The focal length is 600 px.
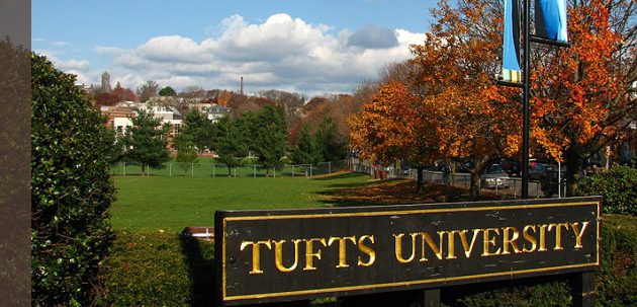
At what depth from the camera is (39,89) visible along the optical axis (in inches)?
228

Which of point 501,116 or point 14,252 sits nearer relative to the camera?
point 14,252

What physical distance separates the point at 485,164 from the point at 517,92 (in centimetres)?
1257

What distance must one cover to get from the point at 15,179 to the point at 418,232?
383cm

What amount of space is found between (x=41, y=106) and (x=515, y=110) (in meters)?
13.9

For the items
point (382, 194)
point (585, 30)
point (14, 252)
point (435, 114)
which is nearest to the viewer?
point (14, 252)

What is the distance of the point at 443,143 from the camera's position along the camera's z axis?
770 inches

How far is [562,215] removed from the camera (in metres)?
7.02

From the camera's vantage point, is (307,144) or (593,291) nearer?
(593,291)

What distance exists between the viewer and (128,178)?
60562mm

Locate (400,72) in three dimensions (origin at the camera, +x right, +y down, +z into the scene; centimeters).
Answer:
(753, -739, 5512)

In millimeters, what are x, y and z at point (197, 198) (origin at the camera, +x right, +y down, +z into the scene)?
(-7205, 2653, 35969)

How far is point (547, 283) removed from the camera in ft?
23.8

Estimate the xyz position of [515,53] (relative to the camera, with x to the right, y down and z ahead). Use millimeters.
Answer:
(2896, -1474, 8883)

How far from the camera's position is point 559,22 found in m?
9.16

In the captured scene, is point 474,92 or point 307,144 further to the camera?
point 307,144

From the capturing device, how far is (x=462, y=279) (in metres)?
6.42

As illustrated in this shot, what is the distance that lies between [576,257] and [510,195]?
23823mm

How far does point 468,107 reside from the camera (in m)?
18.0

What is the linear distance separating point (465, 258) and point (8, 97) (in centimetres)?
477

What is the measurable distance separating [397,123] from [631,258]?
2125 centimetres

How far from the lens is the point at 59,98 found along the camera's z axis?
5926mm

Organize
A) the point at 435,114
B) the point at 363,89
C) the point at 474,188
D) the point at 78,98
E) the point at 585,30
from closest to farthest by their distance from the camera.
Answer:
the point at 78,98 < the point at 585,30 < the point at 435,114 < the point at 474,188 < the point at 363,89
